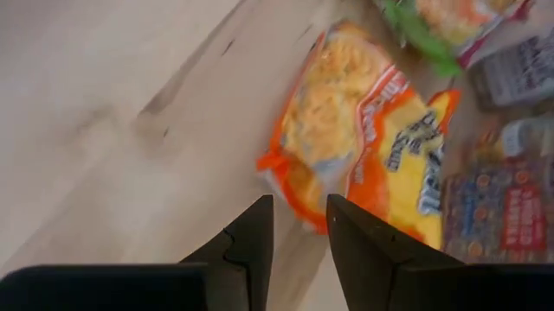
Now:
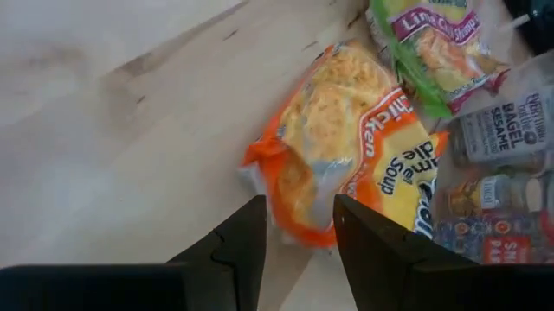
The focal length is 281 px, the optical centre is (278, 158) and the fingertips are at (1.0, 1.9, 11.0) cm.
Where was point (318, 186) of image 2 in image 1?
[323, 181]
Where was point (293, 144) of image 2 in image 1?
[294, 151]
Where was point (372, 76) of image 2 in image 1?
[363, 62]
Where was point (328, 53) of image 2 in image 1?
[319, 44]
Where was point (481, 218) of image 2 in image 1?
[503, 168]
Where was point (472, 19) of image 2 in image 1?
out of view
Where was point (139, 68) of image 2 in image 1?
[158, 106]
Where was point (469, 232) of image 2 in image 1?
[491, 184]
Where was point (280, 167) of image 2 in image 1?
[288, 170]
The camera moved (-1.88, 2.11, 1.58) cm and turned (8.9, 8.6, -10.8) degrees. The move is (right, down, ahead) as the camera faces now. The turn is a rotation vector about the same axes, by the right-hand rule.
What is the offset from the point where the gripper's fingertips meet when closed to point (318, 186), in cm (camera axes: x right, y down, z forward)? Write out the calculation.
Match in image 1: (323, 181)
Lens distortion: small
Corrected for the turn = (323, 181) rotated by (-8.9, -8.6, 10.8) degrees = (272, 229)
Shift in x = 272 - 318 = -46 px
Pixels from centre = 272 - 278 = -6 px
Depth = (focal length × move right - pixels from centre × move ahead) / shift = (281 × (-1.88) - (-6) × 1.58) / (-46) = (-528.28 - (-9.48)) / (-46) = -518.8 / (-46) = 11.3 cm
Right of the camera = (x - centre x) × depth / focal length = (318 - 278) × 11.3 / 281 = 1.6 cm
Down from the camera = (y - centre y) × depth / focal length = (186 - 158) × 11.3 / 281 = 1.1 cm
Offset = (right, down, depth) - fingertips = (1.6, 1.1, 11.3) - (1.0, 1.9, 11.0) = (0.6, -0.8, 0.3) cm
Would the fingertips close on that exact spot? maybe
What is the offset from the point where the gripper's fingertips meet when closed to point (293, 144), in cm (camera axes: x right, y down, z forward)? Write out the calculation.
Match in image 1: (294, 151)
Lens distortion: small
Corrected for the turn = (294, 151) rotated by (-8.9, -8.6, 10.8) degrees = (249, 194)
Shift in y = 194 - 144 = 50 px
Pixels from centre = 194 - 158 = 36 px
Depth = (focal length × move down - pixels from centre × move ahead) / shift = (281 × 2.11 - 36 × 1.58) / 50 = (592.91 - 56.88) / 50 = 536.03 / 50 = 10.7 cm
Right of the camera = (x - centre x) × depth / focal length = (293 - 278) × 10.7 / 281 = 0.6 cm
Down from the camera = (y - centre y) × depth / focal length = (144 - 158) × 10.7 / 281 = -0.5 cm
Offset = (right, down, depth) - fingertips = (0.6, -0.5, 10.7) - (1.0, 1.9, 11.0) = (-0.4, -2.4, -0.3) cm
Would the fingertips close on that exact spot? no
